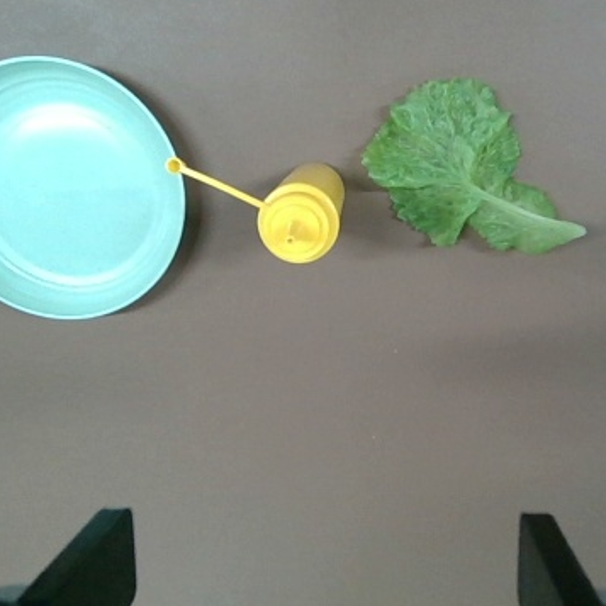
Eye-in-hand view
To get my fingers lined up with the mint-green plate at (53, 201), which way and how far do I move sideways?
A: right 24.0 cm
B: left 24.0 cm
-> B
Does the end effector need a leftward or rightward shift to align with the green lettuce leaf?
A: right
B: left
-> A
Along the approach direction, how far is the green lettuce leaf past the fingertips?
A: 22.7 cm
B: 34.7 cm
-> B
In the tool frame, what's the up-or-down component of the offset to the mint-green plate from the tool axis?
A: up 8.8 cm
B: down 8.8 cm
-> A
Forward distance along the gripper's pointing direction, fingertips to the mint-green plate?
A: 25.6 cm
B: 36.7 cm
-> B
